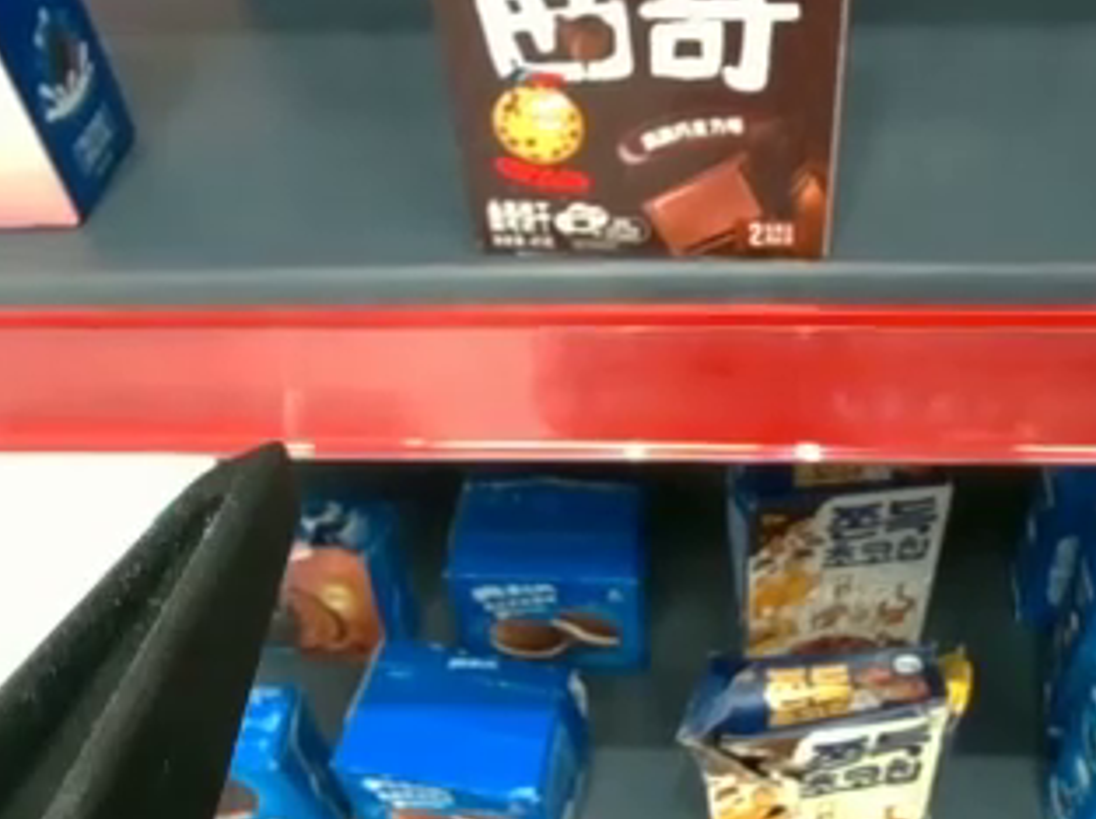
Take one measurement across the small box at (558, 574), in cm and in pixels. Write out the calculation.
True size ≈ 10.1 cm
Opposite edges: (449, 574), (642, 574)
Apparent size = 642 − 449 = 193 px
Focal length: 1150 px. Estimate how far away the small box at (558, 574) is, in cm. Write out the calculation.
Distance from the camera = focal length × true size ÷ apparent size = 1150 × 10.1 ÷ 193 = 60.2 cm
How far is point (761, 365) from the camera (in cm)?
23.5
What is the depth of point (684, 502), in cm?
69.2
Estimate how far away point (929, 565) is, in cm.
59.0
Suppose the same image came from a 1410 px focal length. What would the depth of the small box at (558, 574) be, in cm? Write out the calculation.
Distance from the camera = focal length × true size ÷ apparent size = 1410 × 10.1 ÷ 193 = 73.8 cm
